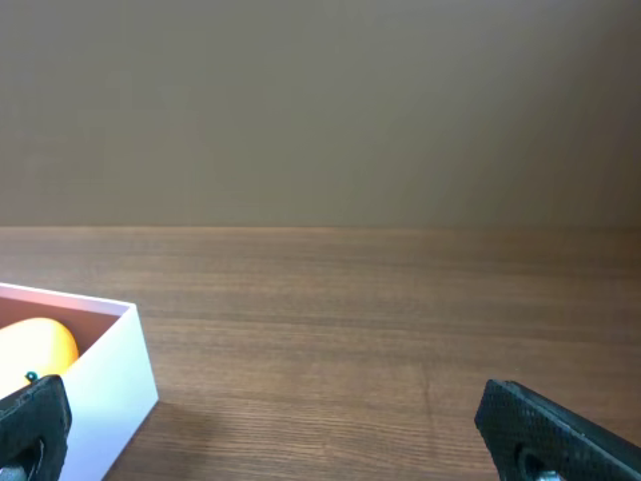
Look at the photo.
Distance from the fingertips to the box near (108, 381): 22.3 centimeters.
